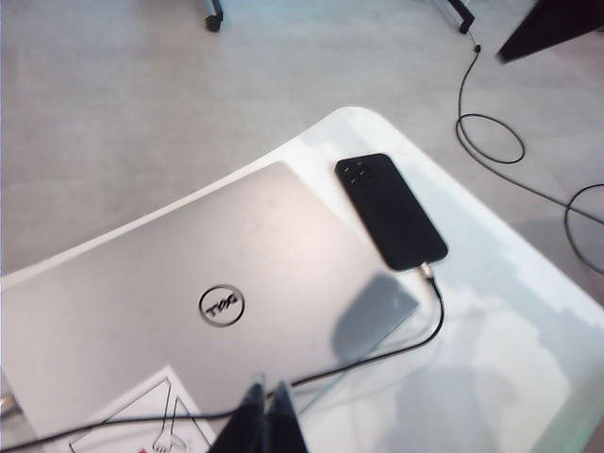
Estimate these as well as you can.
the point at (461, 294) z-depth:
46.9 centimetres
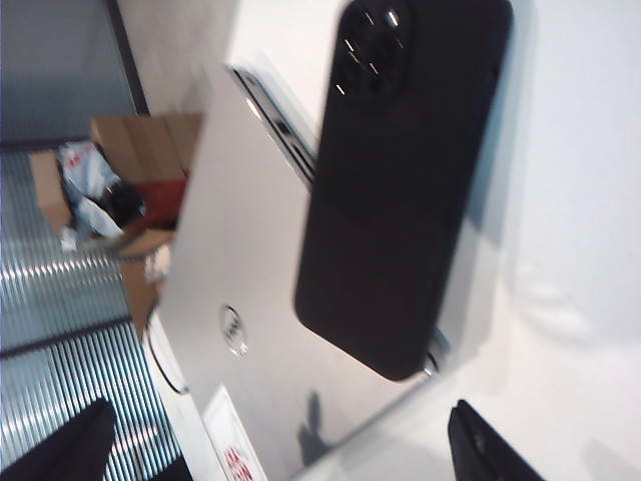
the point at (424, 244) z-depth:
18.6 centimetres
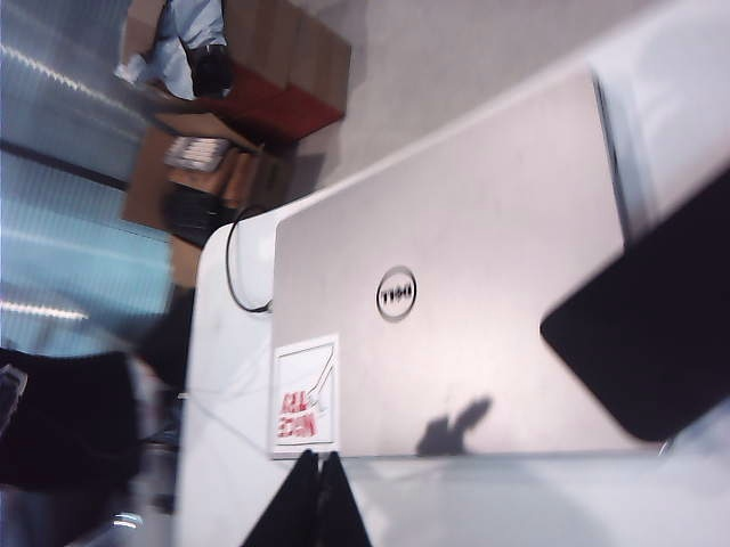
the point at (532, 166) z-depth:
32.6 centimetres
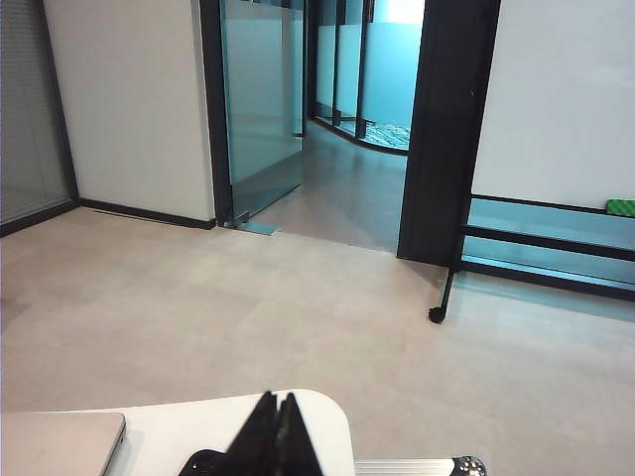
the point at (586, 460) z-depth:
120.6 centimetres
